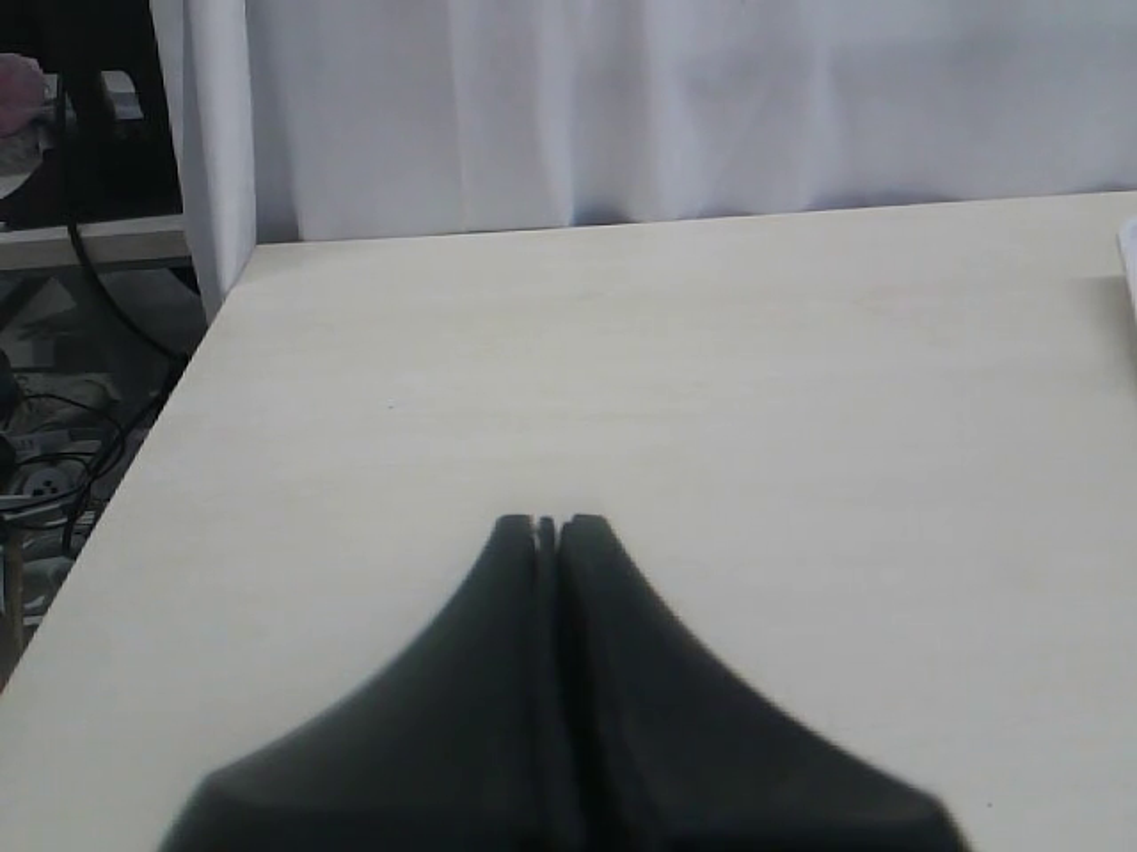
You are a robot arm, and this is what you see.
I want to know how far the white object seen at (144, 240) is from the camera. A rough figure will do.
Roughly 72 cm.
